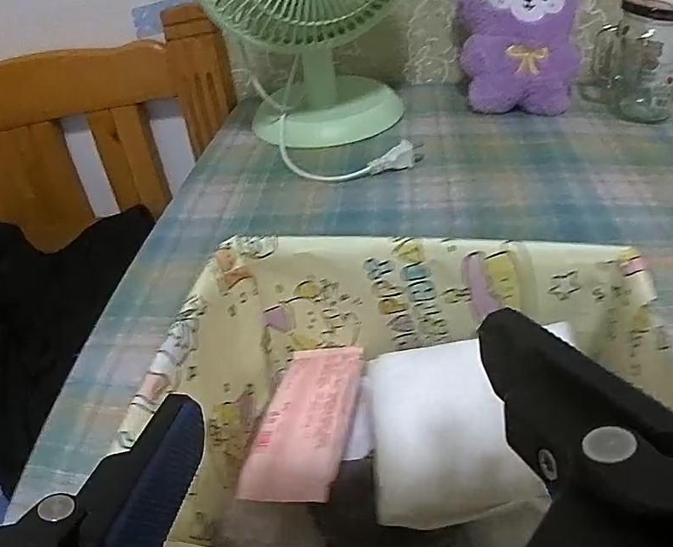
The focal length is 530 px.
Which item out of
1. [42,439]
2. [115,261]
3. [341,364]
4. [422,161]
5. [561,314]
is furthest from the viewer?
[115,261]

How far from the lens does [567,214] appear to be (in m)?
0.40

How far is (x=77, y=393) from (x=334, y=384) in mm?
183

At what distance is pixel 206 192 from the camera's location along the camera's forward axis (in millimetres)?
485

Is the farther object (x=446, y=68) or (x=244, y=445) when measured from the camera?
(x=446, y=68)

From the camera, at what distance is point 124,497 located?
0.254 feet

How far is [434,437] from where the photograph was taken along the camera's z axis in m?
0.18

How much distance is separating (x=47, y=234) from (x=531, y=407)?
95.6cm

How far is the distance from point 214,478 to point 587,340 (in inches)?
7.30

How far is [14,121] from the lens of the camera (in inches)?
27.64

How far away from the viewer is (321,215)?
43.4 centimetres

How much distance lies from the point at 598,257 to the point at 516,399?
163mm

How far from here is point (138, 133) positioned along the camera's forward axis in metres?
0.71

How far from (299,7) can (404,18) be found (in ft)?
0.79

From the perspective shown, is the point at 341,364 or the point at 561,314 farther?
the point at 341,364

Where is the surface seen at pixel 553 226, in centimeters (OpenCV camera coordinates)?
(17.0, -3.6, 38.6)

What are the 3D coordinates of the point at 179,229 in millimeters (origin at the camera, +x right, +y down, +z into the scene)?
(-137, -37, 442)

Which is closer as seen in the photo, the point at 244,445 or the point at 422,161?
the point at 244,445

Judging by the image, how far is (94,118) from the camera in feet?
2.29

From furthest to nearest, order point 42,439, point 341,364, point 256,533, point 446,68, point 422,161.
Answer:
1. point 446,68
2. point 422,161
3. point 42,439
4. point 341,364
5. point 256,533

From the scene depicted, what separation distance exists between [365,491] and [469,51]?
1.642 feet

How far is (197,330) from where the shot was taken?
21.2 cm

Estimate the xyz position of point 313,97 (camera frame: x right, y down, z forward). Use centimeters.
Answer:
(-2.7, -19.5, 56.0)
